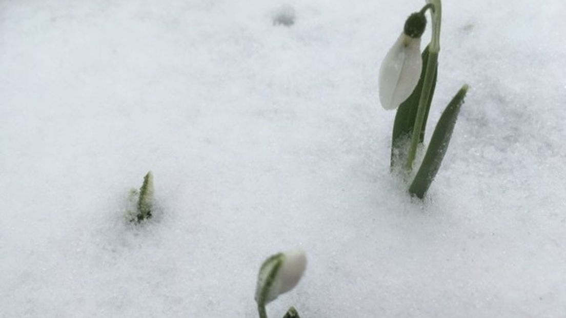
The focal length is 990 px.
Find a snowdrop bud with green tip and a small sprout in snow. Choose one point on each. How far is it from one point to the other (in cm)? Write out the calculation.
Snowdrop bud with green tip: pixel (402, 64), depth ≈ 25.7 cm
Small sprout in snow: pixel (143, 199), depth ≈ 30.5 cm
Difference across the image ≈ 8.3 cm
Depth difference = 30.5 − 25.7 = 4.8 cm
Straight-line distance = √(difference across the image² + depth difference²) = √(8.3² + 4.8²) = 9.6 cm
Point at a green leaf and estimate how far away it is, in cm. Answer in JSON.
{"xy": [410, 116], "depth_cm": 30.1}
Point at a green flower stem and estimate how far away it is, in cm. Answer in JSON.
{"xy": [422, 107], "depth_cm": 28.5}
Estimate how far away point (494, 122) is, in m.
0.332
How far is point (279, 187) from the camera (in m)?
0.315
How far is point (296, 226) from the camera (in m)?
0.304
